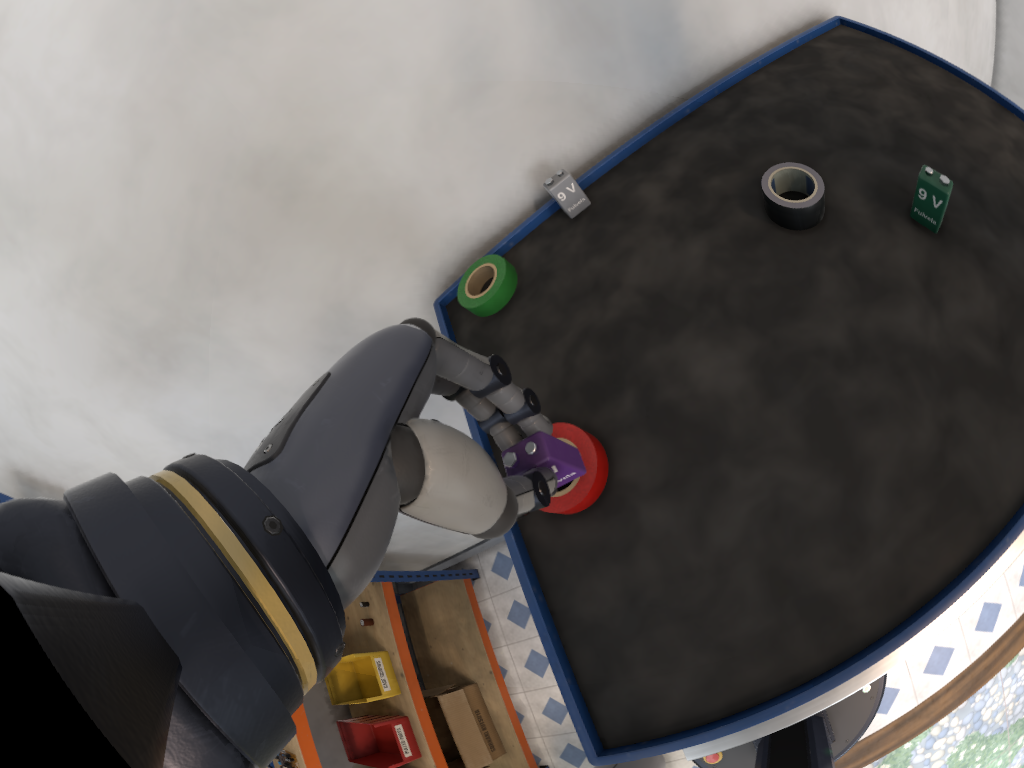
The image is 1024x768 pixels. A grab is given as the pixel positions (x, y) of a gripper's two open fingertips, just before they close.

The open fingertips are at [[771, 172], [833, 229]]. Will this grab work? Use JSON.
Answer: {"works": true}

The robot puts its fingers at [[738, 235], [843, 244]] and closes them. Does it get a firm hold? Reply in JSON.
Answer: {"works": false, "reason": "slips"}

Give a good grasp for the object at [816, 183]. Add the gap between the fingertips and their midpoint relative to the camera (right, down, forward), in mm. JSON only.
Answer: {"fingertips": [[751, 201], [837, 205]], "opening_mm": 71, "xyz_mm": [212, -136, 213]}

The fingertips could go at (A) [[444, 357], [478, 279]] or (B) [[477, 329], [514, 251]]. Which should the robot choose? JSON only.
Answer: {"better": "B", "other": "finger_hits_object"}

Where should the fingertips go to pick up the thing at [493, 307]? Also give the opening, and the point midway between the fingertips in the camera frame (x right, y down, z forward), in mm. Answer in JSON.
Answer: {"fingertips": [[465, 320], [516, 256]], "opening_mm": 83, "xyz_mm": [-22, -97, 381]}

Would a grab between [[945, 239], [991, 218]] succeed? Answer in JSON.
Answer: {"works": false, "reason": "slips"}

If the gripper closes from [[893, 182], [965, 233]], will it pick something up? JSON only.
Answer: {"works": true}

